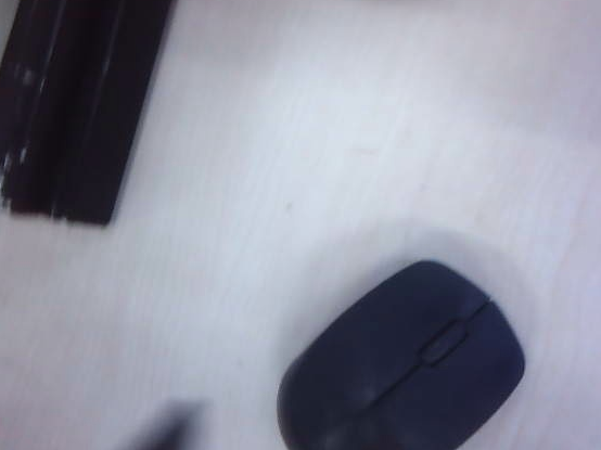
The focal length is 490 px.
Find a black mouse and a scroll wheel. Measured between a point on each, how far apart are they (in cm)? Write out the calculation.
Black mouse: at (419, 363), depth ≈ 16.9 cm
Scroll wheel: at (452, 336), depth ≈ 17.0 cm
Offset across the image ≈ 1.5 cm
Depth offset = 17.0 − 16.9 = 0.1 cm
Total distance = √(offset across the image² + depth offset²) = √(1.5² + 0.1²) = 1.5 cm
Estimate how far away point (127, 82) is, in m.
0.225
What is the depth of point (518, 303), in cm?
19.2
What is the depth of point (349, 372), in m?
0.178
